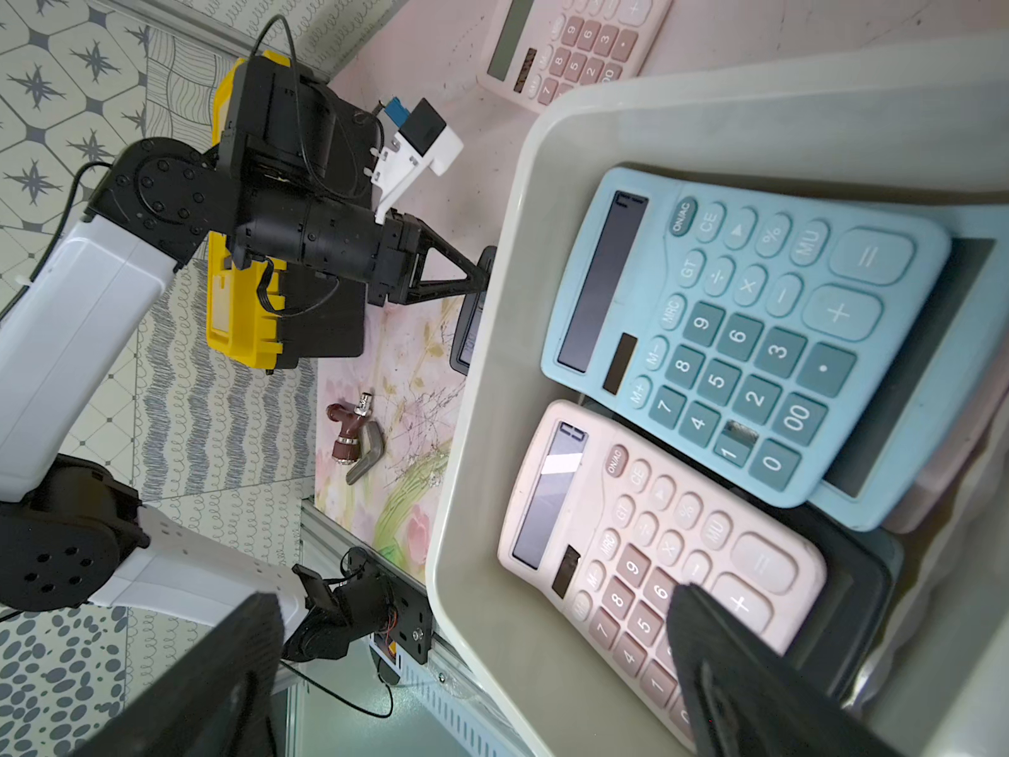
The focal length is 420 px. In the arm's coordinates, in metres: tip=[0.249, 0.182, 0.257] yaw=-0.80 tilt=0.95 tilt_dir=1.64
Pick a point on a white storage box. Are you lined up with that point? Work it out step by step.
White storage box: at (953, 119)
Going straight down, the gripper lands at: (713, 506)
Error right in the image ≈ 0.082 m
Error up in the image ≈ 0.121 m
Image right, in the arm's axes = (cos(yaw), sin(yaw)) = (cos(-0.80), sin(-0.80)) = (0.697, -0.717)
Image up, in the arm's axes = (-sin(yaw), cos(yaw)) = (0.717, 0.697)
Move = error right × image right + error up × image up = 0.082 × (0.697, -0.717) + 0.121 × (0.717, 0.697) = (0.144, 0.026) m
New position = tip + move = (0.249, 0.182) + (0.144, 0.026) = (0.393, 0.208) m
Distance to move = √(0.144² + 0.026²) = 0.146 m
Lined up (within 0.02 m)? 0.146 ≥ 0.02, so no
